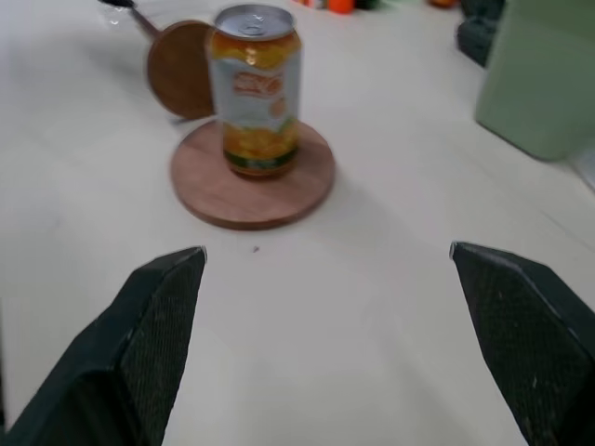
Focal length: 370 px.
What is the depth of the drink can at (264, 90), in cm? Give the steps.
True span ≈ 6.2 cm
Opposite edges: (212, 90), (299, 90)
Apparent span = 299 − 212 = 87 px
Distance = focal length × true span ÷ apparent span = 370 × 6.2 ÷ 87 = 26.4 cm
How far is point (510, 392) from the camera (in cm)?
7.5
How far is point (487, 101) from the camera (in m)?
0.37
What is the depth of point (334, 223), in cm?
29.9
